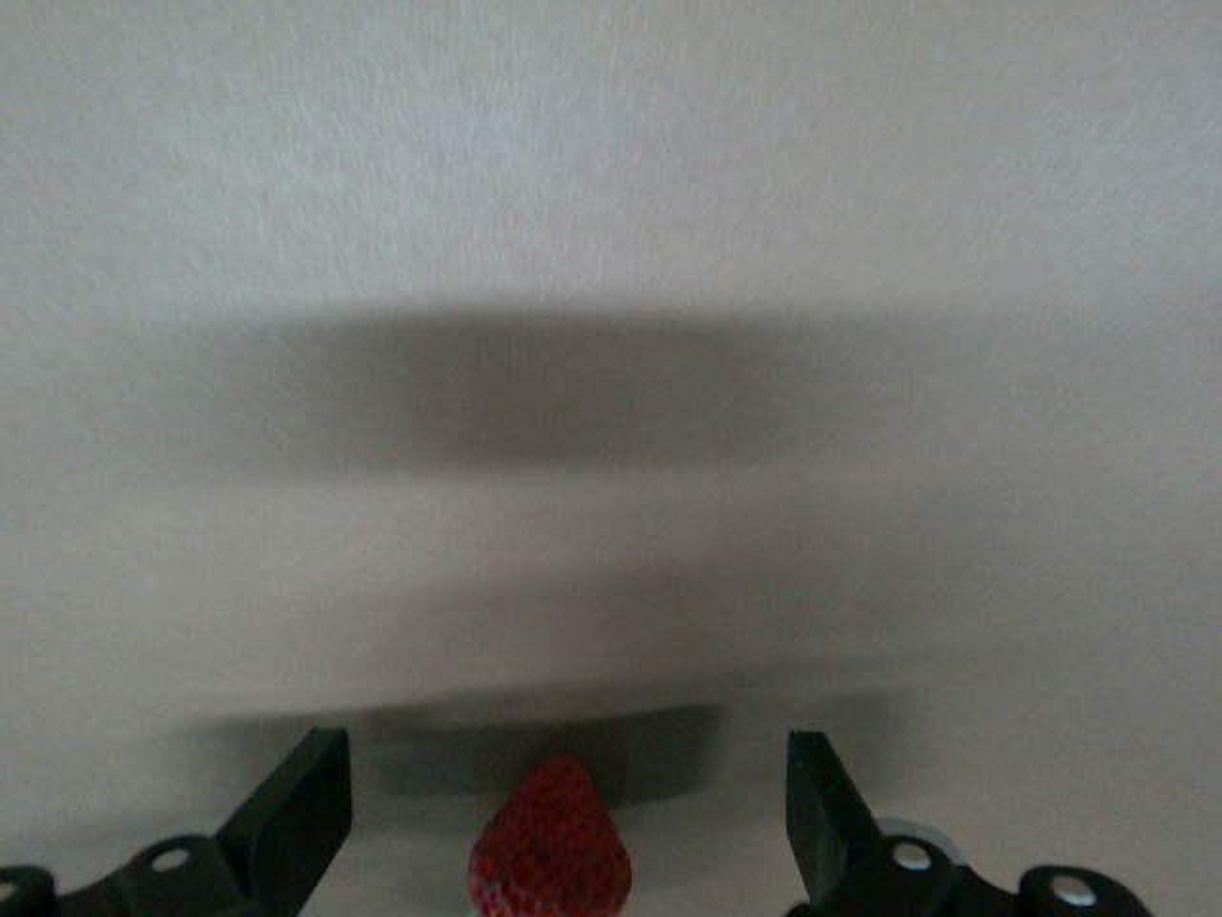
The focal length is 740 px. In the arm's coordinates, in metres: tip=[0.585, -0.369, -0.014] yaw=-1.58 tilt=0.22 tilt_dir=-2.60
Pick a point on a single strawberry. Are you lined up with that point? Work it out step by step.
Single strawberry: pixel (550, 866)
Where the gripper would land: (570, 746)
Gap right in the image ≈ -0.006 m
Gap up in the image ≈ -0.006 m
Image right, in the arm's axes = (cos(yaw), sin(yaw)) = (cos(-1.58), sin(-1.58)) = (-0.009, -1.000)
Image up, in the arm's axes = (-sin(yaw), cos(yaw)) = (1.000, -0.009)
Move = gap right × image right + gap up × image up = -0.006 × (-0.009, -1.000) + (-0.006) × (1.000, -0.009) = (-0.006, 0.006) m
Goal = tip + move = (0.585, -0.369) + (-0.006, 0.006) = (0.579, -0.363) m
Length of the move = √((-0.006)² + 0.006²) = 0.008 m
Lined up (within 0.02 m)? 0.008 < 0.02, so yes
